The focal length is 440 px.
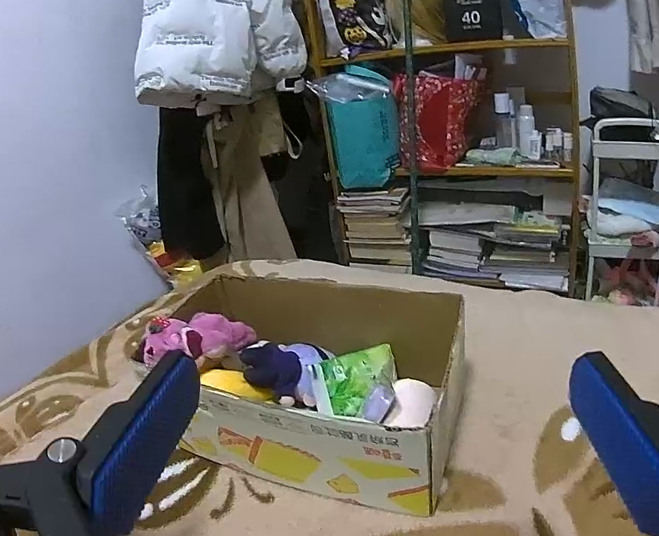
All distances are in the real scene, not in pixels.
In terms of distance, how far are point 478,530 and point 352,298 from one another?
22.0cm

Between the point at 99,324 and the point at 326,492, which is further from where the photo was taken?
the point at 99,324

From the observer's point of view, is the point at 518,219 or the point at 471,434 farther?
the point at 518,219

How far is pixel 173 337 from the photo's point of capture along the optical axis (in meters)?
0.329

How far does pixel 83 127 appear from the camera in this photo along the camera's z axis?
45.50 inches

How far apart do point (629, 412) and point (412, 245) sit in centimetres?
110.9

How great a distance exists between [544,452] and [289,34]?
1.082 meters

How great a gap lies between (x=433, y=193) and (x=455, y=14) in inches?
19.36

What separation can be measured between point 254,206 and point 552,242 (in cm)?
86.4

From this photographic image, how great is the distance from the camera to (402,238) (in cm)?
123.3

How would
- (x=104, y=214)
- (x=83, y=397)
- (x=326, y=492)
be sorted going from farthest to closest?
(x=104, y=214)
(x=83, y=397)
(x=326, y=492)

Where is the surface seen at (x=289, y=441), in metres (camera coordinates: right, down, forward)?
(-0.030, 0.119, 0.286)

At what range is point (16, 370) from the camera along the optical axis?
106.7 centimetres

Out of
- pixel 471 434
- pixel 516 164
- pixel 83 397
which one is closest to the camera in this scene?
pixel 471 434

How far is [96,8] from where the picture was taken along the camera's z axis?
3.563 feet

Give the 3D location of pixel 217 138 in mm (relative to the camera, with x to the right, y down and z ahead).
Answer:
(-323, -357, 1186)

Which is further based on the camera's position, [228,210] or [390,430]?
[228,210]

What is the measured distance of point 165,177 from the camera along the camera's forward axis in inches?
47.22

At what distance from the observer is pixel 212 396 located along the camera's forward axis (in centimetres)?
29.1

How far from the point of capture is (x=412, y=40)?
100.6 centimetres

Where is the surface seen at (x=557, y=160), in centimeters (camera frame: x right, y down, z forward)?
(57.9, -26.8, 99.7)

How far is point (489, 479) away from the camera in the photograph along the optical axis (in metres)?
0.302

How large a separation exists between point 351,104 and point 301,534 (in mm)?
995
